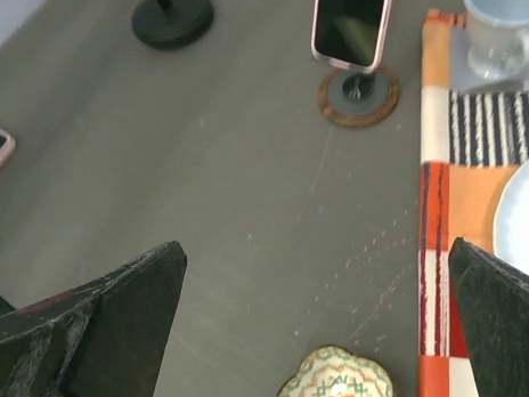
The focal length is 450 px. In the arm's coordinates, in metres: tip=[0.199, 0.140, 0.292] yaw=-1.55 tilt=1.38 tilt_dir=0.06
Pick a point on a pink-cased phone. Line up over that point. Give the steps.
Pink-cased phone: pixel (332, 61)
Spot straight below the gripper: (374, 358)
Gap right in the image: about -0.025 m
Gap up in the image: about 0.280 m
Image right, in the arm's axes = (cos(yaw), sin(yaw)) = (cos(-1.55), sin(-1.55)) = (0.021, -1.000)
Image up, in the arm's axes = (-sin(yaw), cos(yaw)) = (1.000, 0.021)
Move = gap right * image right + gap up * image up = -0.025 * (0.021, -1.000) + 0.280 * (1.000, 0.021) = (0.279, 0.031) m
New position = tip + move = (0.199, 0.140) + (0.279, 0.031) = (0.478, 0.171) m
Distance to move = sqrt(0.279^2 + 0.031^2) = 0.281 m
Lined up before the move (within 0.02 m)? 0.281 >= 0.02, so no
